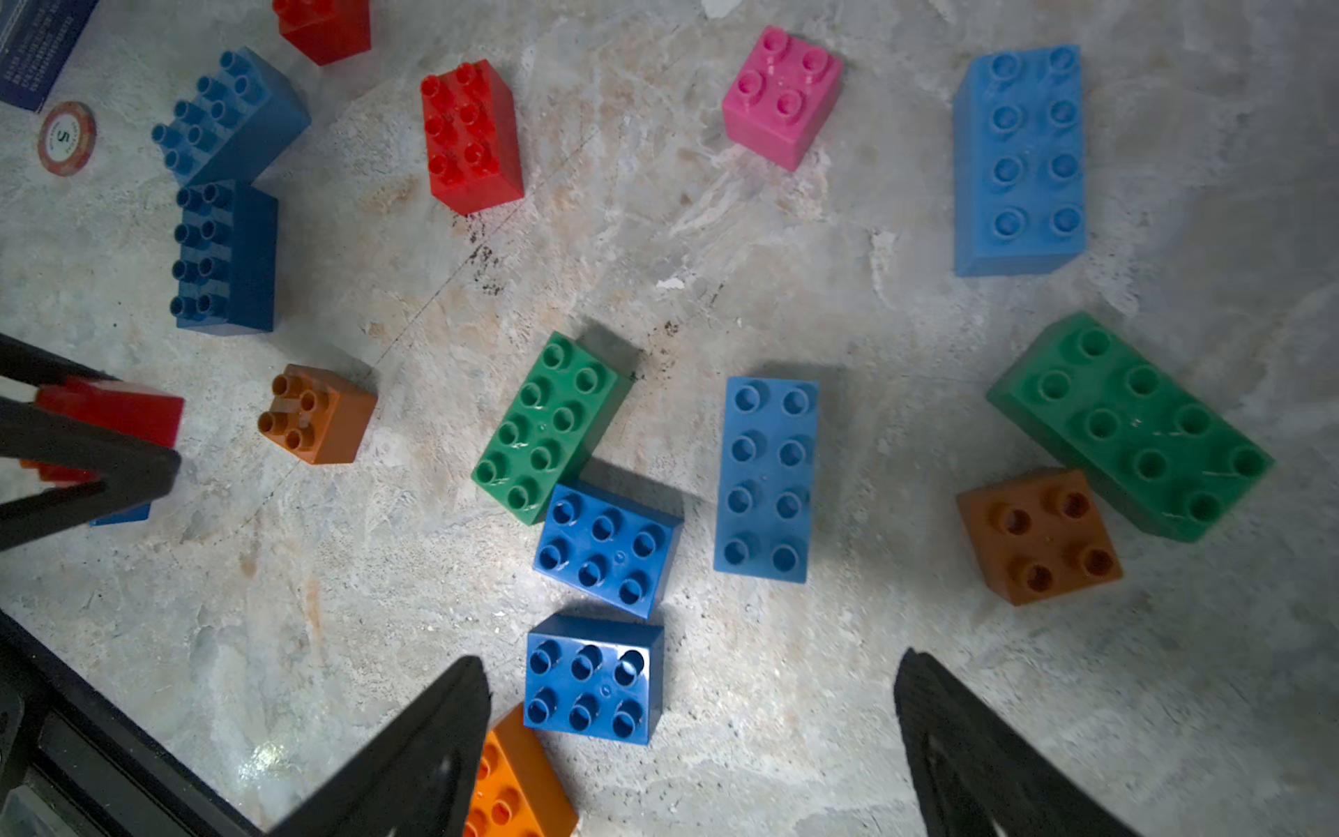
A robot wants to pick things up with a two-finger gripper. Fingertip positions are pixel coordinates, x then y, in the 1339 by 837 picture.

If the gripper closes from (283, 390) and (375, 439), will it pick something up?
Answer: Yes

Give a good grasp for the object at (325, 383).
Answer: [[269, 373], [393, 455]]

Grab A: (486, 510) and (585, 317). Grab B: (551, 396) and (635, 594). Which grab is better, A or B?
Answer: A

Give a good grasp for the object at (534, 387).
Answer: [[527, 559], [649, 373]]

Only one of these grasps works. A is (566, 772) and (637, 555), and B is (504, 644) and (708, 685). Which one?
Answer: B

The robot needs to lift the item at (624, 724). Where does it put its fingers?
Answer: [[507, 642], [704, 695]]

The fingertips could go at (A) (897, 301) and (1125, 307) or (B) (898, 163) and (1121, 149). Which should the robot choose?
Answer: B

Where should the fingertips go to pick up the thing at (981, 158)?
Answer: [[924, 180], [1091, 167]]

